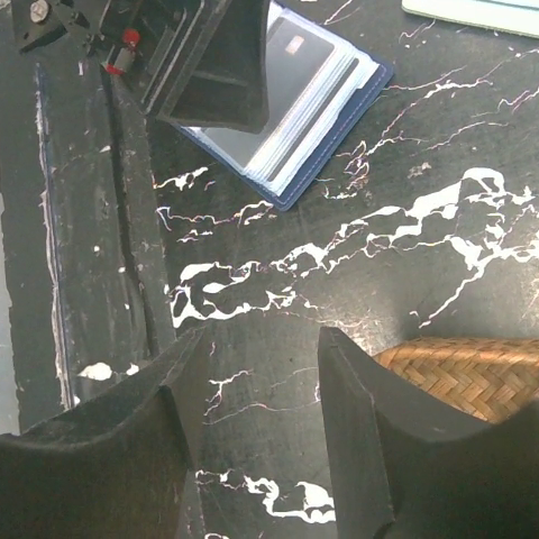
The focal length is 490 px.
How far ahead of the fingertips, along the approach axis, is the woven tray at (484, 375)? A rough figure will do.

Roughly 3 centimetres.

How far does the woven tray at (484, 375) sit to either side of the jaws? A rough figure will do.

Right by 12 centimetres.

